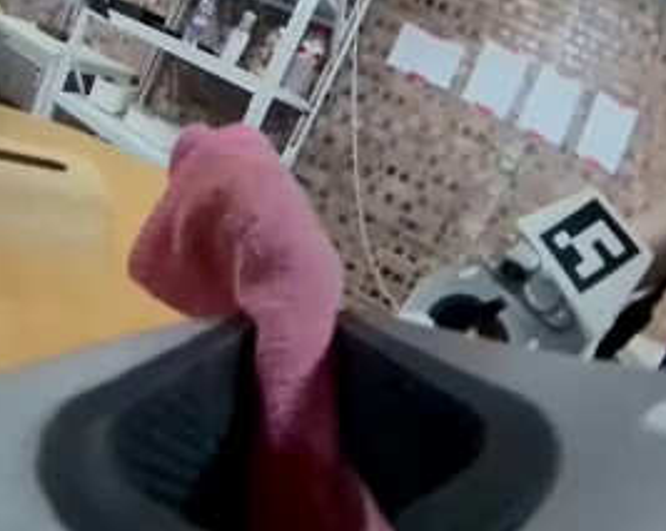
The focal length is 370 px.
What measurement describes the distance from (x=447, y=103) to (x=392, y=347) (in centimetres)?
163.2

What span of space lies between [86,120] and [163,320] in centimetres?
128.4

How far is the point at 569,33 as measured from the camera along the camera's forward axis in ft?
4.293

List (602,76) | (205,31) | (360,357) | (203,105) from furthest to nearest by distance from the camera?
(203,105) > (602,76) > (205,31) > (360,357)

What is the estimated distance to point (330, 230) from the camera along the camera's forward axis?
1.757 metres

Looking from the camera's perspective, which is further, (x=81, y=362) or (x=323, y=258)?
(x=323, y=258)

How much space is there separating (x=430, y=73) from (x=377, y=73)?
23.1cm

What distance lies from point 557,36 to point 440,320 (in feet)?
5.519

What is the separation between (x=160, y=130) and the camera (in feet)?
4.089

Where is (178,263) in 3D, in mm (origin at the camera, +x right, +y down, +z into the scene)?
(-53, 1, 127)

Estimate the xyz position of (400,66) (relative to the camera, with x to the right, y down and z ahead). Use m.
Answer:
(0.320, -0.844, 1.476)

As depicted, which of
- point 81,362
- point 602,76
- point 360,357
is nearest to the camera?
point 81,362

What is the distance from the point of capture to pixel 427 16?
1389 mm

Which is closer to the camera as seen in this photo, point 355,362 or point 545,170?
point 355,362

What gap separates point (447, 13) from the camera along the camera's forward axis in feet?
4.496

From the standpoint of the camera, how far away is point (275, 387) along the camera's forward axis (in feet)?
0.352

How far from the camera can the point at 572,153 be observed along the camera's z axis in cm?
146.2

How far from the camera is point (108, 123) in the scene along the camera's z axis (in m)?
1.206

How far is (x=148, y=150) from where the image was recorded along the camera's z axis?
1198mm

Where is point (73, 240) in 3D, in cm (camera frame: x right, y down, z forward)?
(-29.3, -1.1, 37.7)

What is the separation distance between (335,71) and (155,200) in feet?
3.888

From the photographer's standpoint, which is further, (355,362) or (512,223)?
(512,223)

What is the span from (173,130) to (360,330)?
55.52 inches
